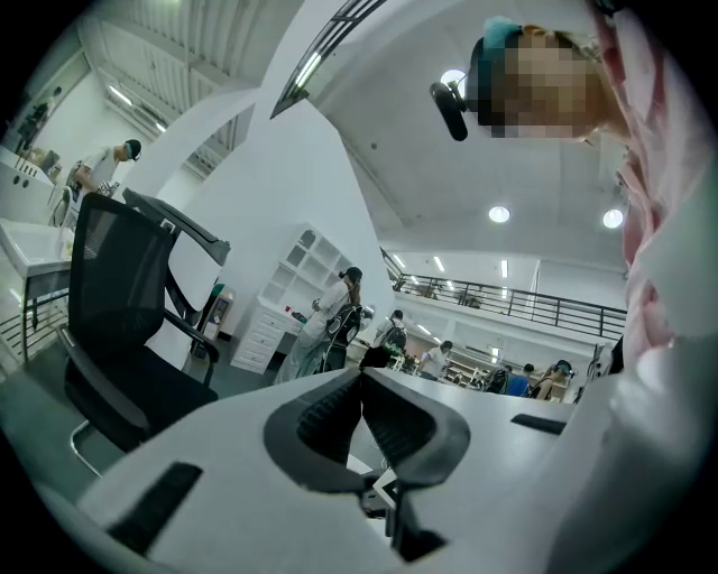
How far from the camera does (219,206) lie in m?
1.516

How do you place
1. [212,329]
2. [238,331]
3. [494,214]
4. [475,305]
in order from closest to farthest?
1. [212,329]
2. [238,331]
3. [494,214]
4. [475,305]

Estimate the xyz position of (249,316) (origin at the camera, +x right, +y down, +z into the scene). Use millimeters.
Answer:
(-1184, 339, 1647)

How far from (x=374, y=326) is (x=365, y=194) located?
5.588 m

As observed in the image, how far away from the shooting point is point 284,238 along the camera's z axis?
81.63 inches

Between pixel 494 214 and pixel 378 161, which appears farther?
pixel 378 161

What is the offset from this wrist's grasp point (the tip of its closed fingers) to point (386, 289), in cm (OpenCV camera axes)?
(60.5, 3.3, 348.4)

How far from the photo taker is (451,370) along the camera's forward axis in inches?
211.21

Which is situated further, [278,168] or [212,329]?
[278,168]

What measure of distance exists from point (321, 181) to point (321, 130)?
90.1cm

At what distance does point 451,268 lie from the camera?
7.149 meters

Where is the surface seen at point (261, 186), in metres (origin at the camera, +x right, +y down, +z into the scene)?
(-1.202, -1.247, 1.770)

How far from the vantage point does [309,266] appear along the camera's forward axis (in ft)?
7.328

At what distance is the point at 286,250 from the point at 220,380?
1540 mm

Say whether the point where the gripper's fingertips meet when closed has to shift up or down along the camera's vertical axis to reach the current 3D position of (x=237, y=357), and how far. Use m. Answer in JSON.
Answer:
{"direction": "down", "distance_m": 0.680}

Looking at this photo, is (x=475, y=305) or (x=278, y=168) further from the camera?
(x=475, y=305)

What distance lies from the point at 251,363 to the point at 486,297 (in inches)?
235.90

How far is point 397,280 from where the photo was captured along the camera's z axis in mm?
6704

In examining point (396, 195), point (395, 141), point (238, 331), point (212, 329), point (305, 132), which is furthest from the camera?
point (396, 195)

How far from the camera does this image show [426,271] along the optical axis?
8.200 metres

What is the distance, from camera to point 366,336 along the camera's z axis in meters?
3.381

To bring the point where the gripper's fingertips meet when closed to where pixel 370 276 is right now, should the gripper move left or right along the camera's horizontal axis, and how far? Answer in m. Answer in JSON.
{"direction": "right", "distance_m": 0.235}

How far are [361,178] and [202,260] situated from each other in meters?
6.654

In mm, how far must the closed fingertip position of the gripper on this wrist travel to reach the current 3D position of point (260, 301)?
1884

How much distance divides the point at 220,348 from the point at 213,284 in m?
1.248

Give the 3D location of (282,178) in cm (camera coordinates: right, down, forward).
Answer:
(-100.0, -141.7, 190.0)

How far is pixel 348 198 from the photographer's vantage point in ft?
8.530
